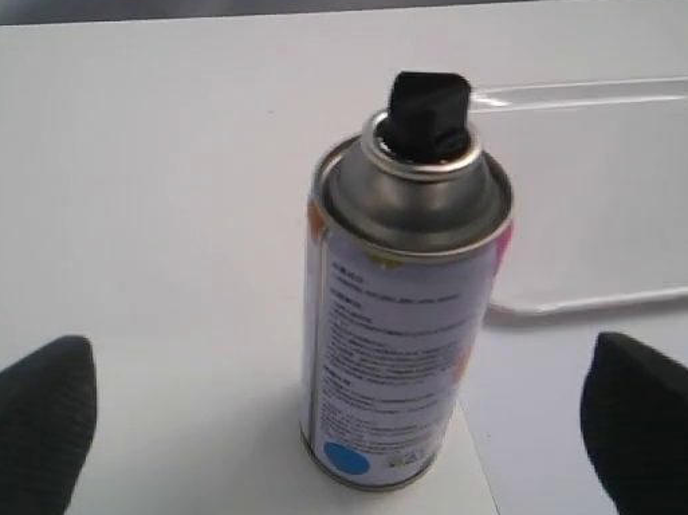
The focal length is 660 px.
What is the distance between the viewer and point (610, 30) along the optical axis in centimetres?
54.1

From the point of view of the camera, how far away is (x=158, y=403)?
0.285m

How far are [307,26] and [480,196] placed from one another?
1.264 ft

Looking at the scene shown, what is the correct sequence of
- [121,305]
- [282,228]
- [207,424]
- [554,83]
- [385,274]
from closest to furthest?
1. [385,274]
2. [207,424]
3. [121,305]
4. [282,228]
5. [554,83]

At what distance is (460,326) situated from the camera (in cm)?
19.8

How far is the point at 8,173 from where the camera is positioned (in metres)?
0.376

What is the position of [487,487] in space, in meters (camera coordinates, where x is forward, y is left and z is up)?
(0.271, -0.057, -0.092)

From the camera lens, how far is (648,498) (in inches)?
3.59

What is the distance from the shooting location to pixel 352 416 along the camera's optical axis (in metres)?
0.231

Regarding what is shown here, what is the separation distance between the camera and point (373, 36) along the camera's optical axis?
51.6 centimetres

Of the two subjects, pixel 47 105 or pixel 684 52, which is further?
pixel 684 52

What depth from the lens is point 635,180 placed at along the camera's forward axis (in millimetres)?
408

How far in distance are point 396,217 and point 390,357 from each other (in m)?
0.048

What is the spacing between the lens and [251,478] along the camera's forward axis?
265 millimetres

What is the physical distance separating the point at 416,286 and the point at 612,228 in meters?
0.240

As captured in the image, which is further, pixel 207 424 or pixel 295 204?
pixel 295 204

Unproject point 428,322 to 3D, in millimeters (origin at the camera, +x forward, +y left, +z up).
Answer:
(190, -24, -19)

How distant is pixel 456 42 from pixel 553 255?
23.5cm

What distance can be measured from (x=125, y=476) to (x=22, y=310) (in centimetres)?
10.2

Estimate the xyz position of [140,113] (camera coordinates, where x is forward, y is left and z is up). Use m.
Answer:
(0.425, 0.132, 0.094)

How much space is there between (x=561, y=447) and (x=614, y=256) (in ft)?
0.411

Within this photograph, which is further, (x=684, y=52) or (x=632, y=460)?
(x=684, y=52)

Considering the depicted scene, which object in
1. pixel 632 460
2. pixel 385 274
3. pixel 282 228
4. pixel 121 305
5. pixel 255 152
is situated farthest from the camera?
pixel 255 152
